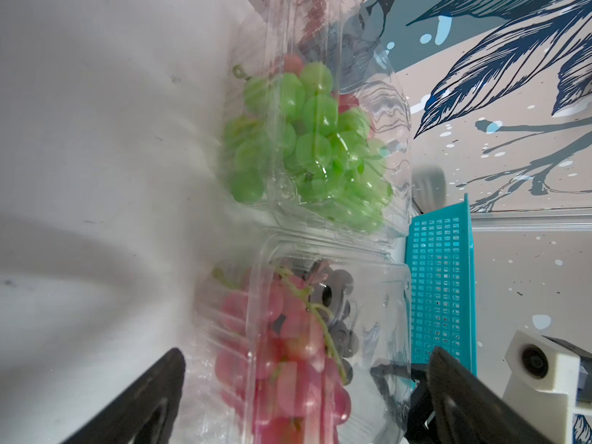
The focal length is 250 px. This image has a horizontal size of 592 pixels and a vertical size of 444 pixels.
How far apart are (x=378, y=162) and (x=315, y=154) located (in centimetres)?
5.8

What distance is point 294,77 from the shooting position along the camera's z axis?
11.7 centimetres

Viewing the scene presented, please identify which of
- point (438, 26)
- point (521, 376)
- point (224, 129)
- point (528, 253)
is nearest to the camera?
point (224, 129)

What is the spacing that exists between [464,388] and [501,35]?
0.962ft

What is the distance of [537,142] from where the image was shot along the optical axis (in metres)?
0.364

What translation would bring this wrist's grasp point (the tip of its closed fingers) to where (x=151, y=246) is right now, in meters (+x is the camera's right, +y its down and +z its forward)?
(-0.069, -0.038, 0.020)

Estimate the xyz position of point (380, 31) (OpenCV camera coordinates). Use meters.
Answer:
(0.080, -0.168, 0.229)

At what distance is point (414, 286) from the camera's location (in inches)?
17.52

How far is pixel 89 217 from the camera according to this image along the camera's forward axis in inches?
3.89

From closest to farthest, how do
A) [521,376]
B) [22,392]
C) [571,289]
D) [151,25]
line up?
1. [22,392]
2. [151,25]
3. [521,376]
4. [571,289]

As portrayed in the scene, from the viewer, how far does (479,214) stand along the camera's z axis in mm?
656

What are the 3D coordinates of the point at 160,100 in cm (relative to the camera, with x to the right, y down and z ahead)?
(-6.4, -5.4, 12.0)

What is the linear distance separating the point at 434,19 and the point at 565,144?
0.321 metres

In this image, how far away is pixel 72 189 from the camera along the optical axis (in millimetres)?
95

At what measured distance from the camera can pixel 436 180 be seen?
520 millimetres

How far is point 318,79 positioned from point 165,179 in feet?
0.286

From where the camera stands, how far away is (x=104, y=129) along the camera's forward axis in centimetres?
10.3

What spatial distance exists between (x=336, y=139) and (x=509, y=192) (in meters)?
0.606

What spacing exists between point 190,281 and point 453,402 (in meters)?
0.119

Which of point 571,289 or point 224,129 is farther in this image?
point 571,289

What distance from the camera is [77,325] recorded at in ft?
0.315

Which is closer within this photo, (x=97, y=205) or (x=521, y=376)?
(x=97, y=205)

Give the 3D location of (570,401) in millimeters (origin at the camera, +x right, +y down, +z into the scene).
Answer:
(185, 113, 163)

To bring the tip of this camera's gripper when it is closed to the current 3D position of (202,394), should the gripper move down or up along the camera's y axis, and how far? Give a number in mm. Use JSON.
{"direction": "down", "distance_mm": 37}

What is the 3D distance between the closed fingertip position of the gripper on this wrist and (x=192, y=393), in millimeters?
74

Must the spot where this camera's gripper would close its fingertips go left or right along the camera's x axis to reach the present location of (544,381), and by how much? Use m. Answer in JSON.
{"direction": "right", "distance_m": 0.169}
